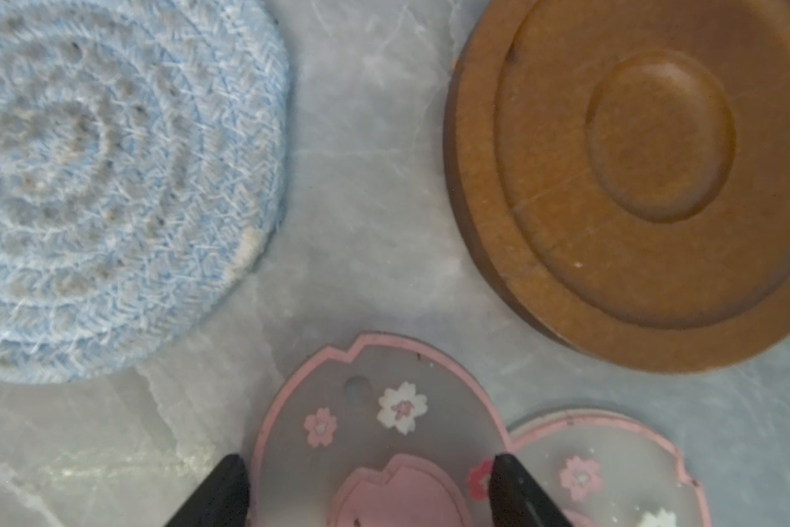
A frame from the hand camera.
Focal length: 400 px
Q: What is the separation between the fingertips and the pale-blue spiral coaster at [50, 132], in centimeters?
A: That's about 10.7 cm.
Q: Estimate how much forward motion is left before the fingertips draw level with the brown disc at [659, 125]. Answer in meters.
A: About 0.044 m along the axis.
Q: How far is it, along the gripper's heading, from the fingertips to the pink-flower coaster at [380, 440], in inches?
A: Approximately 0.3 in.
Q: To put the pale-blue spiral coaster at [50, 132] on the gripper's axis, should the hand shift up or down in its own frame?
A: Go up.
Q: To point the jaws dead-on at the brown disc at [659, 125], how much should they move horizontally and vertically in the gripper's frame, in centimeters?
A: Go 7.4 cm to the right and 6.9 cm up.
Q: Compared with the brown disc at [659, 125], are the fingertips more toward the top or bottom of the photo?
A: The fingertips are nearer the bottom of the photo than the brown disc at [659, 125].
